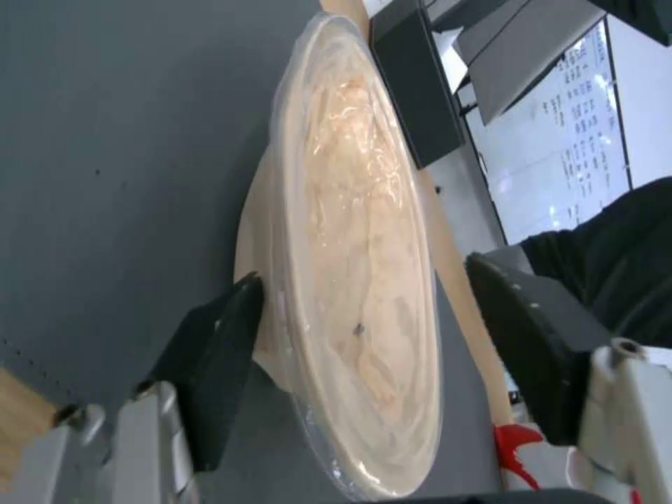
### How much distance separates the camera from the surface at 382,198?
23.3 centimetres, roughly.

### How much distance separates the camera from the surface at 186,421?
8.4 centimetres, roughly.

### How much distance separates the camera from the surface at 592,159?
237.9 centimetres, roughly.

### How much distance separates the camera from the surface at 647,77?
208.1 centimetres, roughly.

